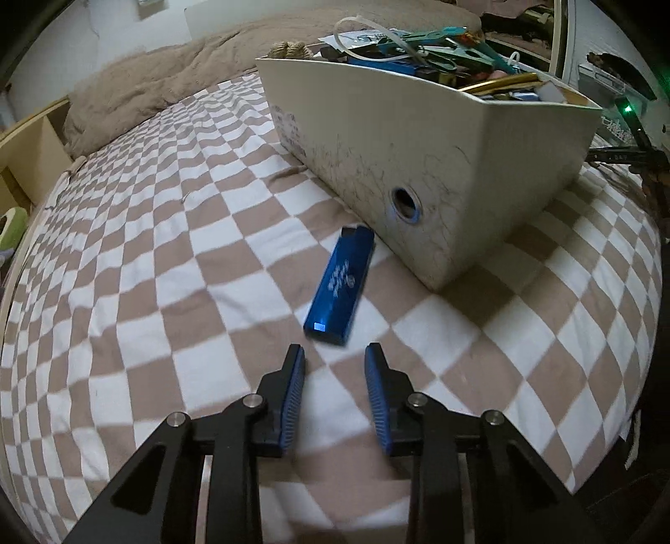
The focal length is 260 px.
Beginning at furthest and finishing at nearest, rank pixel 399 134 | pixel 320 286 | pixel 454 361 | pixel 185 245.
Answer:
1. pixel 185 245
2. pixel 320 286
3. pixel 454 361
4. pixel 399 134

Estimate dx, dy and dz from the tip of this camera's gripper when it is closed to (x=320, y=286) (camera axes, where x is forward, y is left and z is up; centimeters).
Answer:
(1.1, 0.6, 3.5)

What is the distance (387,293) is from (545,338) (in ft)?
0.341

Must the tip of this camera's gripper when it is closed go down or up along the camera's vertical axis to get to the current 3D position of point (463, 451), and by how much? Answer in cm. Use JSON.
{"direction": "down", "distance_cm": 1.9}

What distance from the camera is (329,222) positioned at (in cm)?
18.2

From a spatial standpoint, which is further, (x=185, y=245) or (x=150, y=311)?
(x=185, y=245)

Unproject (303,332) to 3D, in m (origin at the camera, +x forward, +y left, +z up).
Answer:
(0.132, 0.015, -0.024)

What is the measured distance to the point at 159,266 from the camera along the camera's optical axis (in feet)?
0.561

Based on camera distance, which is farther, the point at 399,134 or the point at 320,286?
the point at 320,286

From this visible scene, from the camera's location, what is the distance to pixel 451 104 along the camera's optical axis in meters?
0.062

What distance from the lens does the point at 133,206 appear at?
0.781ft

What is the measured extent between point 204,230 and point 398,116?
16.9 centimetres

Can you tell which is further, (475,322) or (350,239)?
(350,239)

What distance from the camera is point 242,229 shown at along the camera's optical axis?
0.185 m

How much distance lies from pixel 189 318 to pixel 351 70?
0.540 ft

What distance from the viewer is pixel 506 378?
10.4 cm

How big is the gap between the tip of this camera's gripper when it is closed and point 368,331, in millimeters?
22

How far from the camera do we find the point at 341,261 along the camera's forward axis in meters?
0.150

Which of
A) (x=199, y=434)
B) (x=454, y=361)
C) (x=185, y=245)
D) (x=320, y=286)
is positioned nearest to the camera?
(x=199, y=434)

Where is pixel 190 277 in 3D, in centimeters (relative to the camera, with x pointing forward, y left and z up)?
(16.1, 9.9, 0.6)

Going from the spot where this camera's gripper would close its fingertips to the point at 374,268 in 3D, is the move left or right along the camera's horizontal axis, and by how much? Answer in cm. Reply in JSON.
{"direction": "right", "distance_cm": 2.6}

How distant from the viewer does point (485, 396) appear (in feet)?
0.333

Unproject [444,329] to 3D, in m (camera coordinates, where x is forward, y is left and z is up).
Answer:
(0.128, -0.061, -0.023)

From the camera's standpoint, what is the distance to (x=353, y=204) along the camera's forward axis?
18.6cm

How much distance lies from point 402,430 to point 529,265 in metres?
0.149

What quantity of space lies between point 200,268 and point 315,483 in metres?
0.152

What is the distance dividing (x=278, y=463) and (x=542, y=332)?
0.159 metres
